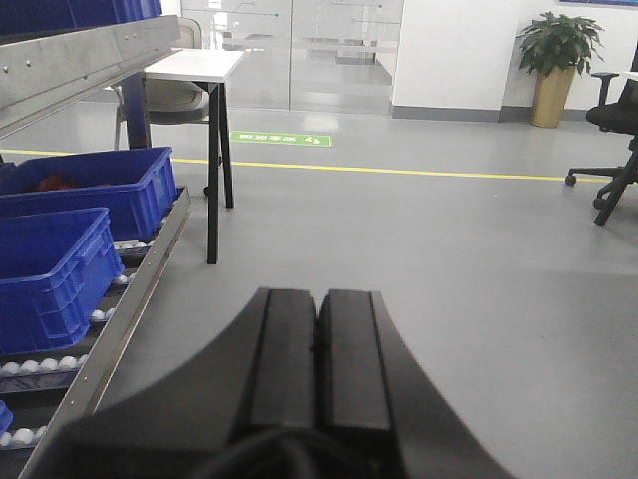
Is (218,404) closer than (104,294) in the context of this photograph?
Yes

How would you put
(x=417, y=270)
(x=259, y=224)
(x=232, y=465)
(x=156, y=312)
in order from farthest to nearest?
(x=259, y=224) → (x=417, y=270) → (x=156, y=312) → (x=232, y=465)

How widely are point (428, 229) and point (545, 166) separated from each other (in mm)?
1491

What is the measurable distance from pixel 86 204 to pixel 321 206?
1.393 metres

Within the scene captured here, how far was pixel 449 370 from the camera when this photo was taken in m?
1.466

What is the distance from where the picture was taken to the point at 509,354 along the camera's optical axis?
154.6 cm

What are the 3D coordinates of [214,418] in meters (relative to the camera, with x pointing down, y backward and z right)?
(0.029, -0.070, -0.014)

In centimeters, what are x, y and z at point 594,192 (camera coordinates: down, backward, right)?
(-13.0, -293.4, 168.3)

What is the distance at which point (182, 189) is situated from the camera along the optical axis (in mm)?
1662

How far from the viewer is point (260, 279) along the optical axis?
1.864m

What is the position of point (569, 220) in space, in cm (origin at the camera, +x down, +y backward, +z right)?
(3.0, -253.2, 132.6)

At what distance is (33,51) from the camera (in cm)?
69.0

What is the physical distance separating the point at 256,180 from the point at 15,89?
7.197ft

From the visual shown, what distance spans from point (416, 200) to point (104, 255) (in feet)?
6.211

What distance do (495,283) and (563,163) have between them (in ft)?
6.387

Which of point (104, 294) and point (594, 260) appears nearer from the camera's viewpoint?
point (104, 294)

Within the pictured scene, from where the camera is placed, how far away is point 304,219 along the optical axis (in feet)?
7.831

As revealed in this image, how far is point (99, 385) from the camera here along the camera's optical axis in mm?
934

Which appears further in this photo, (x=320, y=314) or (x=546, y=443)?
(x=546, y=443)

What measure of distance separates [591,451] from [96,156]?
1.620m

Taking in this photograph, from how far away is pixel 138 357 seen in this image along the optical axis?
1452 millimetres

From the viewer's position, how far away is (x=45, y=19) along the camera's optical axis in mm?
1116

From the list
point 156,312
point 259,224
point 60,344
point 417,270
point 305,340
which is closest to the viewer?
point 305,340
